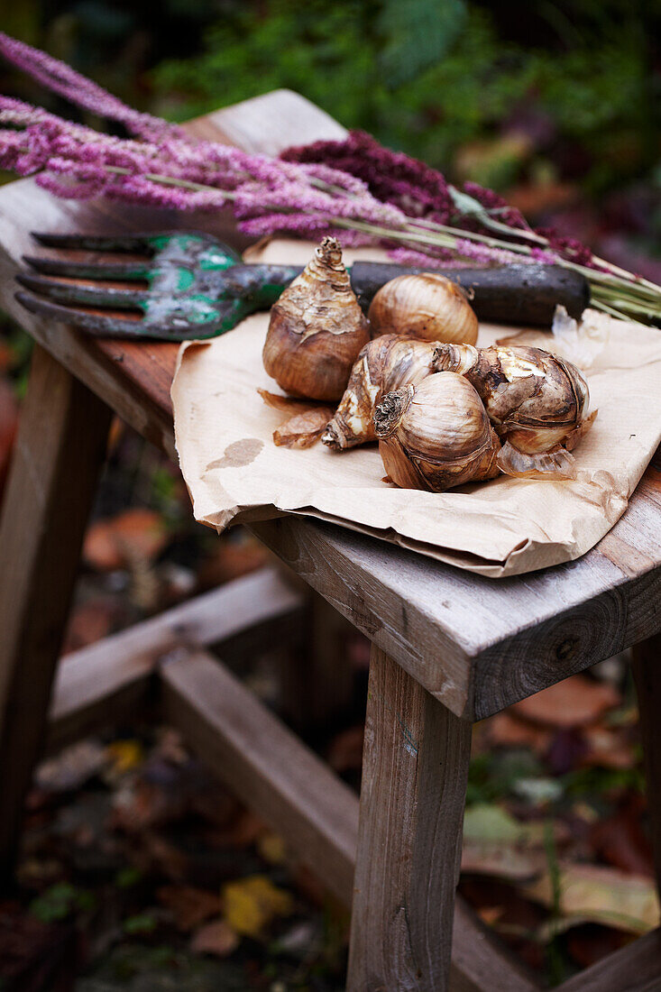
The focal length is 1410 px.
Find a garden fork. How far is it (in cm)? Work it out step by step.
Location: (235, 290)
Edges: (17, 279), (584, 290)
Apparent size = sqrt((584 - 17)^2 + (290 - 279)^2) = 567 px
True size: about 28.1 cm
Depth = focal length * true size / apparent size = 1410 * 28.1 / 567 = 69.9 cm
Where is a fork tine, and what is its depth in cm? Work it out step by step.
Location: (118, 321)
Edges: (19, 301), (234, 326)
Apparent size = sqrt((234 - 19)^2 + (326 - 301)^2) = 216 px
True size: about 10.4 cm
Depth = focal length * true size / apparent size = 1410 * 10.4 / 216 = 67.9 cm
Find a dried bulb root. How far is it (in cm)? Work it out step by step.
Location: (316, 328)
Edges: (304, 396), (332, 239)
Apparent size = sqrt((332 - 304)^2 + (396 - 239)^2) = 159 px
True size: about 7.1 cm
Depth = focal length * true size / apparent size = 1410 * 7.1 / 159 = 63.0 cm
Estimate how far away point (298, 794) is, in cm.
88.4
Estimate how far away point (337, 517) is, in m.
0.56
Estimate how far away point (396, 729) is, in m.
0.60
